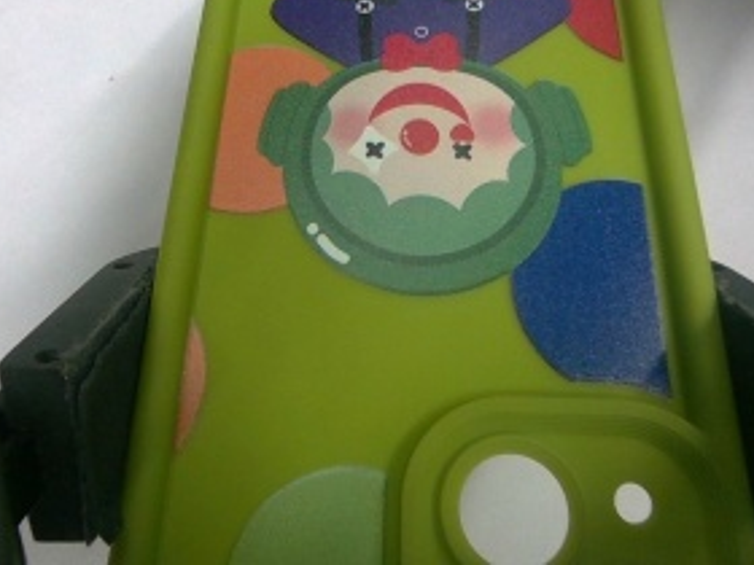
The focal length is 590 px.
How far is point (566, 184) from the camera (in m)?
0.076
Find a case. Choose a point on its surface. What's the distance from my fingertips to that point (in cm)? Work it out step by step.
Where the fingertips would meet: pixel (405, 281), depth ~ 11.4 cm
Case: pixel (418, 324), depth ~ 7.3 cm
Ahead = object depth - fingertip depth = 7.3 - 11.4 = -4.1 cm
Right of the fingertips ~ -0.2 cm
Down from the fingertips ~ 0.3 cm
Straight-line distance = sqrt(ahead**2 + right**2 + down**2) = sqrt((-4.1)**2 + (-0.2)**2 + 0.3**2) = 4.1 cm
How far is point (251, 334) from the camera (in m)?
0.074
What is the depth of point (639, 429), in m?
0.066
